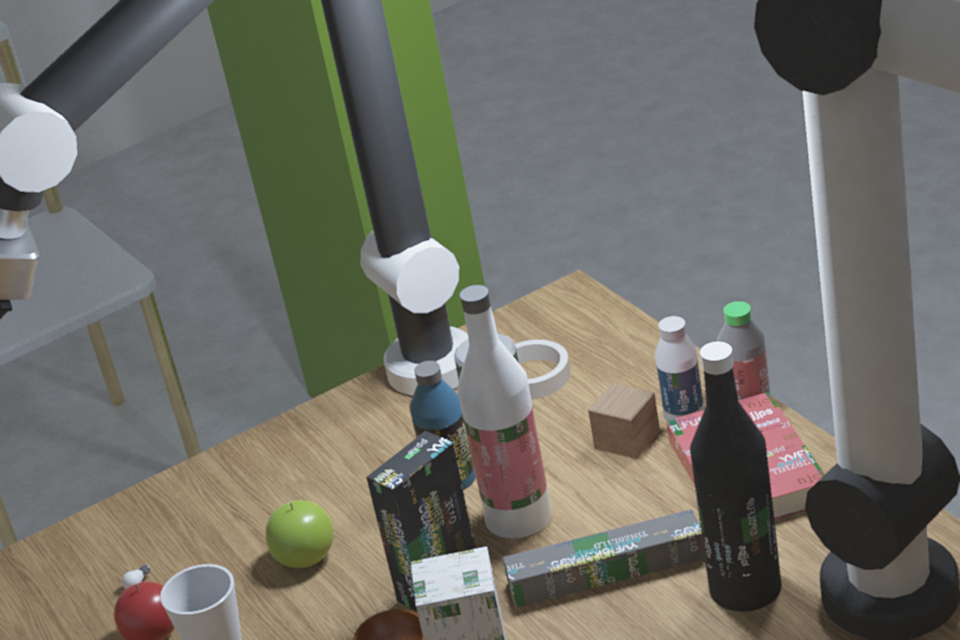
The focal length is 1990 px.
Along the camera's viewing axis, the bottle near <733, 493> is 6.4 feet out.
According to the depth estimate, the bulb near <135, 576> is 7.3 feet from the camera.
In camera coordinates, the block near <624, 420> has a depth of 7.4 feet.
